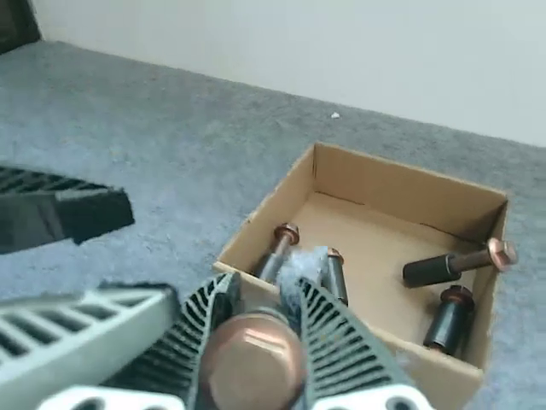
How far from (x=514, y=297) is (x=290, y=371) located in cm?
24.2

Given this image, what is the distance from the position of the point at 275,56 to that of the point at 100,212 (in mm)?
415

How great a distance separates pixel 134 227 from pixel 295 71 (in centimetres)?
27.8

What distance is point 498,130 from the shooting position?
1.352 ft

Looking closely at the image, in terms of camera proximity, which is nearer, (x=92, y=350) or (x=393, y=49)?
(x=92, y=350)

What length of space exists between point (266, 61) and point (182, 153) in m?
0.170

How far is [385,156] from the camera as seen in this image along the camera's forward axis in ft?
1.303

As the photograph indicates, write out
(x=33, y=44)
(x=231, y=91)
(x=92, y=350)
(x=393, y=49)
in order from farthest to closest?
(x=33, y=44)
(x=231, y=91)
(x=393, y=49)
(x=92, y=350)

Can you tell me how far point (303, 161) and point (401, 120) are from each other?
0.199m

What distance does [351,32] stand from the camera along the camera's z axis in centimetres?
41.9

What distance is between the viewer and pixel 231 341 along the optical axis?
0.084 meters

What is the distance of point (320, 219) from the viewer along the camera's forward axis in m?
0.324

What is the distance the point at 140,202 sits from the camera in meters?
0.351

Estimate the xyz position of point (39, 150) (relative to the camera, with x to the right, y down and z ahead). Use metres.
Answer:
(-0.267, -0.060, 0.423)

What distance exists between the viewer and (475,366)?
0.192m

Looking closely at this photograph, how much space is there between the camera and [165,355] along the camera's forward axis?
87mm

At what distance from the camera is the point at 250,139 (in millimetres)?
432

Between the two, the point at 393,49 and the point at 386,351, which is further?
the point at 393,49

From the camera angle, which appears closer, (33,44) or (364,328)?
(364,328)

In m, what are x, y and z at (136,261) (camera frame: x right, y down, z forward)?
(-0.113, 0.043, 0.296)

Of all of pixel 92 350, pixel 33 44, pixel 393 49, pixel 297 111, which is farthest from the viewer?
pixel 33 44

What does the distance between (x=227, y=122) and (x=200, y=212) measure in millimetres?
163

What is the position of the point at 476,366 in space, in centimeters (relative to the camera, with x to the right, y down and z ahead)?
(9.5, 7.9, 19.0)
